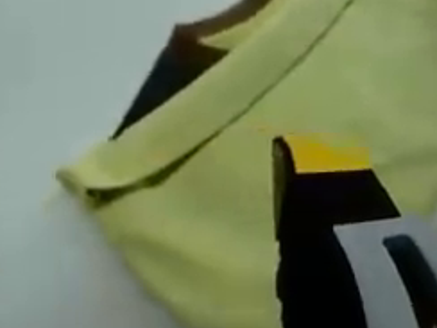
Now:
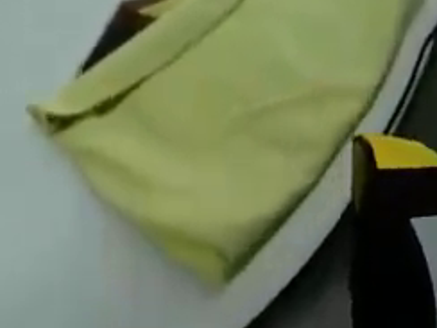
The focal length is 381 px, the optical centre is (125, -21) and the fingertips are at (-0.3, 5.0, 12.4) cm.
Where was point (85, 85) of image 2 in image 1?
[134, 146]
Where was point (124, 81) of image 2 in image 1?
[184, 143]
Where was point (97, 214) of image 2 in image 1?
[146, 315]
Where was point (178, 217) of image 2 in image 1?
[244, 317]
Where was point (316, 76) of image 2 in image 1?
[403, 133]
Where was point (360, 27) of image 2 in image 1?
out of view
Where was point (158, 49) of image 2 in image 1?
[227, 97]
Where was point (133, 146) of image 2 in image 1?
[192, 226]
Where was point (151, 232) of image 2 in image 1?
out of view
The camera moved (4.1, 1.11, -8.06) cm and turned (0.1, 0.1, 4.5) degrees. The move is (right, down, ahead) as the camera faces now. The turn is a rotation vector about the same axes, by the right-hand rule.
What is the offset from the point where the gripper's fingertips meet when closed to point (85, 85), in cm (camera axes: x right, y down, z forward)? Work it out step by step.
Same point in image 1: (134, 146)
Lens distortion: large, but it mostly cancels out here
Corrected for the turn = (134, 146) rotated by (-0.1, -0.1, -4.5) degrees = (146, 146)
Disparity in x = 146 - 85 = 61 px
Pixels from centre = 146 - 125 = 21 px
Depth = (focal length * move right - pixels from centre * move ahead) / disparity = (381 * 4.1 - 21 * (-8.06)) / 61 = (1562.1 - (-169.26)) / 61 = 1731.36 / 61 = 28.4 cm
Right of the camera: about -3.1 cm
Down from the camera: about 8.1 cm
From the fingertips = (right, down, depth) - fingertips = (-3.1, 8.1, 28.4) - (-0.3, 5.0, 12.4) = (-2.8, 3.1, 16.0) cm
Is that point where the fingertips would close? no
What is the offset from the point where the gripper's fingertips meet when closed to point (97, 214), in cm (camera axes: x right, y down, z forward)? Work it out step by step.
Same point in image 1: (146, 315)
Lens distortion: too large to triangulate
Depth by eye: about 21.5 cm
Right of the camera: about -1.9 cm
Down from the camera: about 15.4 cm
From the fingertips = (right, down, depth) - fingertips = (-1.9, 15.4, 21.5) - (-0.3, 5.0, 12.4) = (-1.6, 10.4, 9.1) cm
Is that point where the fingertips would close? no
